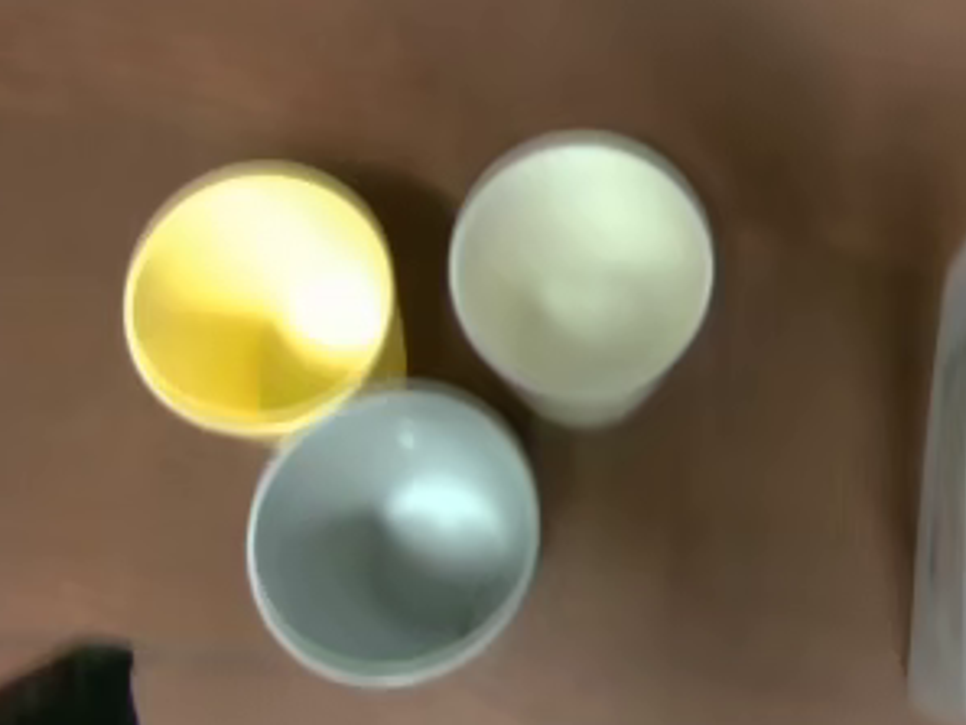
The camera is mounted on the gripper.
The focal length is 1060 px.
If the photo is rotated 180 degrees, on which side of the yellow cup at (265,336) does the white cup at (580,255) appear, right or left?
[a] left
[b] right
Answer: [a]
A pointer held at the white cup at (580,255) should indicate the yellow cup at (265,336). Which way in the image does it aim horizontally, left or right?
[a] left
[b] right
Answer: [a]
